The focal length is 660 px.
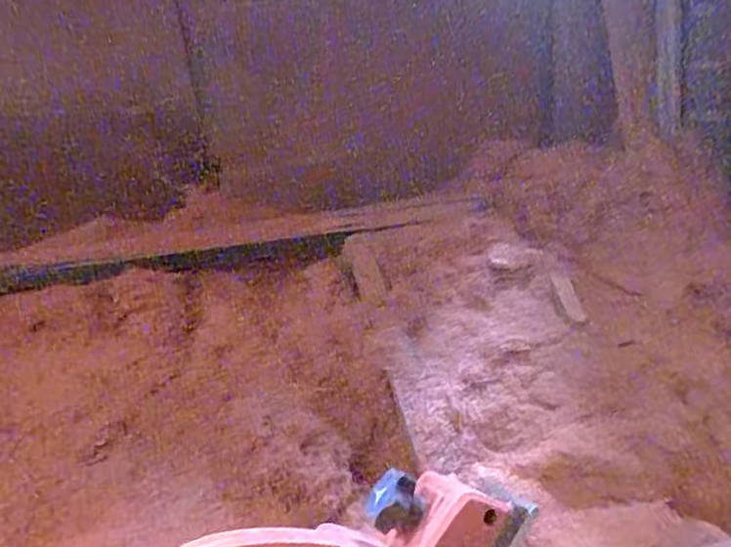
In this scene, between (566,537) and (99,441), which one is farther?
(99,441)

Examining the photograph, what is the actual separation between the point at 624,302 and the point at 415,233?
1.448ft

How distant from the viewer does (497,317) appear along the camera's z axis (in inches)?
48.64

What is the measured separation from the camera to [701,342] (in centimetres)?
125.4

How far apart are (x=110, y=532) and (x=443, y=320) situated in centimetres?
64.5

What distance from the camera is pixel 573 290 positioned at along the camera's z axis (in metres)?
1.29

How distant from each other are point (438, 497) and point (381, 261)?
3.162 ft

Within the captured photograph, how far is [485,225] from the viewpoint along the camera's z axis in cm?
141.2

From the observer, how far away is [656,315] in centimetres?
126.1

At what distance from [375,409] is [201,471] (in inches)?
10.96

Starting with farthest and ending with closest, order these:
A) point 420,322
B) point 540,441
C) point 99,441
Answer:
point 420,322
point 99,441
point 540,441

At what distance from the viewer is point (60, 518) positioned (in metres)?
0.96

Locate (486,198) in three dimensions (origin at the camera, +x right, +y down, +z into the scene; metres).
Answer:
(0.265, -0.164, 1.452)

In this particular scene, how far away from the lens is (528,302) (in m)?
1.26

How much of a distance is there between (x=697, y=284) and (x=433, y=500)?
111.1 cm

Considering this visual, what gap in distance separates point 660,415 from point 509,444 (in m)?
0.27

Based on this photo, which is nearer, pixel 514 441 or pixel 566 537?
pixel 566 537

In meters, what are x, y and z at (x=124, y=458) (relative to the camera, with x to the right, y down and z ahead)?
(-0.379, 0.291, 1.040)

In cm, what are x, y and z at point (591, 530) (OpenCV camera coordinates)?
(28.7, 32.7, 84.0)

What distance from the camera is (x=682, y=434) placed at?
1060mm

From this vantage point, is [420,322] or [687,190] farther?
[687,190]

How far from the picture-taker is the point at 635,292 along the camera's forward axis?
1302mm

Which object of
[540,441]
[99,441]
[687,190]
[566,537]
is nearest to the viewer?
[566,537]
